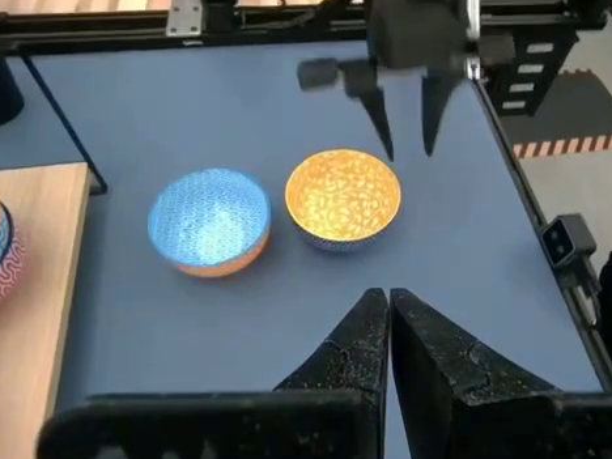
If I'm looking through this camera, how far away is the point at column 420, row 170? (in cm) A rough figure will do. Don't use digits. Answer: fifty-four centimetres
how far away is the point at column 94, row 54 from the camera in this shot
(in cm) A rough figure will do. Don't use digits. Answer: sixty-six centimetres
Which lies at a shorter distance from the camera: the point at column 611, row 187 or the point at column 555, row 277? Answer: the point at column 555, row 277
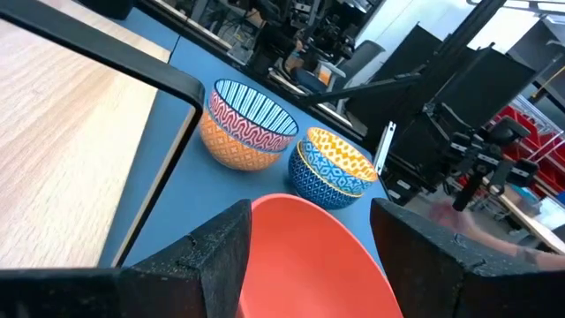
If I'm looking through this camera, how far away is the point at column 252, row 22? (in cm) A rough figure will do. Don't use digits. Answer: fifty-eight centimetres
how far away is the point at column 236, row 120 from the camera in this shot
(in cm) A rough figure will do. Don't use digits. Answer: thirty-one centimetres
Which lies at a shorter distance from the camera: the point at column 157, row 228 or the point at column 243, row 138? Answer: the point at column 157, row 228
